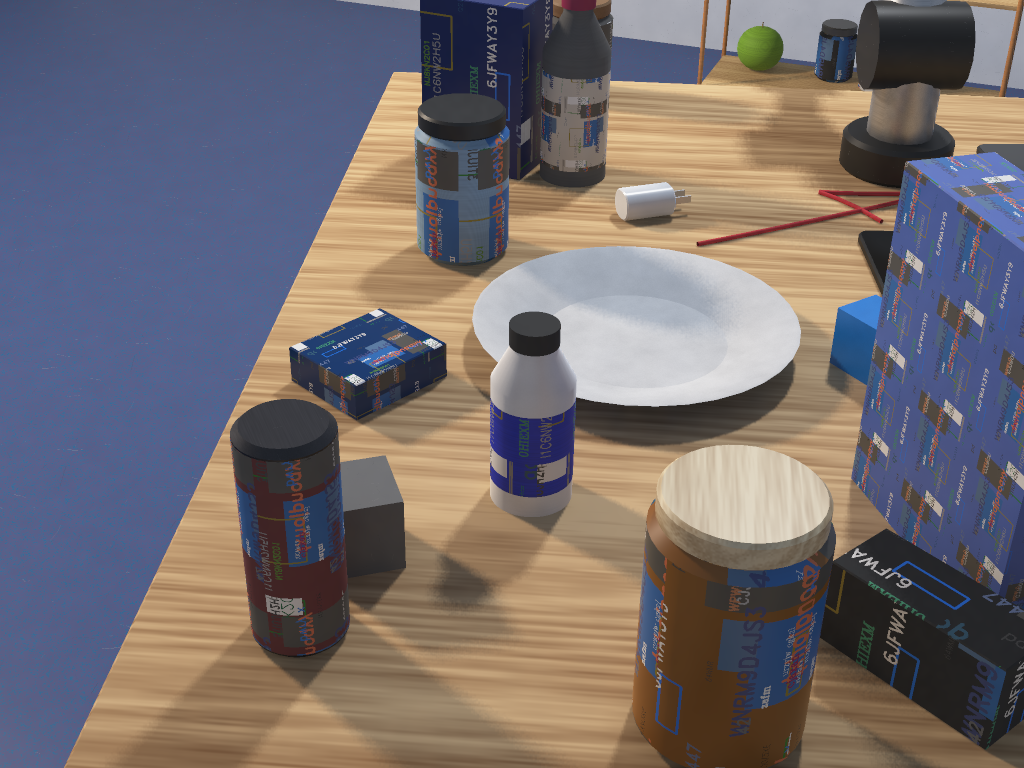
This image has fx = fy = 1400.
Input: Tell me how far into the scene the can at (291, 525) sits, measured from the camera. Answer in a sentence.
Output: It's roughly 69.2 cm from the lens.
Input: What's the z-distance of the box at (368, 363) from the camera? Answer in a sentence.
Output: It's 94.7 cm away.
Input: Need depth of the bottle at (532, 420) from the camera. Answer in a sentence.
Output: I'd estimate 81.3 cm.
Input: Please determine how far apart the can at (291, 525) and the box at (368, 363) are. Tell me briefly.
Output: 26.9 cm or so.
Input: Give me the range from the camera to point (826, 236). Tell me briefly.
Output: 119.0 cm.
